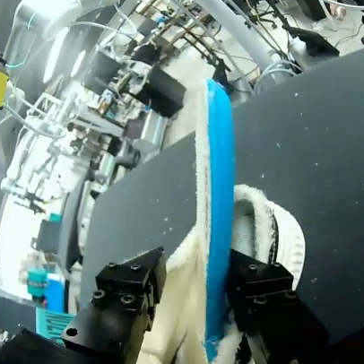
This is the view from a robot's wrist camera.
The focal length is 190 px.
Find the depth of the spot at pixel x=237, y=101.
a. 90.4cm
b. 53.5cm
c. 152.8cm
a

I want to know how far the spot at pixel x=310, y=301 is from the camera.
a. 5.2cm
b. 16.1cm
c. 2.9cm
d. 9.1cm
d

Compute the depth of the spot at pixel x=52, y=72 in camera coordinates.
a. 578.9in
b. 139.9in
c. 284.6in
b

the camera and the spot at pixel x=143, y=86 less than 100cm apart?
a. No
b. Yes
a

